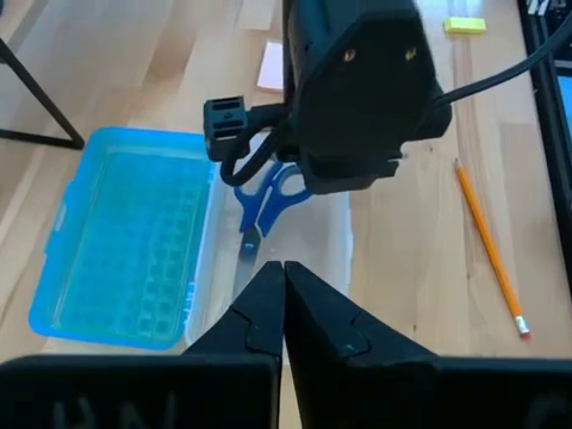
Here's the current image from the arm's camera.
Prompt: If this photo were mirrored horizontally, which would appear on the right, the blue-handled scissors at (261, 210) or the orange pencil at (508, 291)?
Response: The blue-handled scissors

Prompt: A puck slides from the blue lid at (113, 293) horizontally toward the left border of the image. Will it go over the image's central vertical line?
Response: No

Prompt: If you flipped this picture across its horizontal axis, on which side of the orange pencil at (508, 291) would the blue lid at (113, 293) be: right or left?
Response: Left

